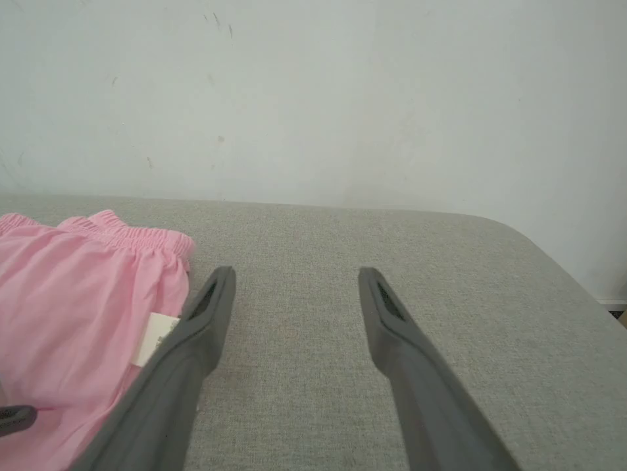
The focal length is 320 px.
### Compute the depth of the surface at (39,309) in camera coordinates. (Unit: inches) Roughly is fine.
about 5 inches

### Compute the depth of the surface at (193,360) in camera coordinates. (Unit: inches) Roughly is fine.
about 3 inches

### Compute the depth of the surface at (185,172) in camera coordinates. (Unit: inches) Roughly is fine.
about 22 inches

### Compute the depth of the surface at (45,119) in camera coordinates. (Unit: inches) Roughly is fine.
about 20 inches

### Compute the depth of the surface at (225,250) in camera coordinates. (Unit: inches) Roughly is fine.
about 12 inches

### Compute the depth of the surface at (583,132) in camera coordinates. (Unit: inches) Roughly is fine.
about 21 inches

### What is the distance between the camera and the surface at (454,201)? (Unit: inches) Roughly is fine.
about 24 inches

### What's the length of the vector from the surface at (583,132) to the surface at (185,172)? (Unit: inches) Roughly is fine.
about 26 inches

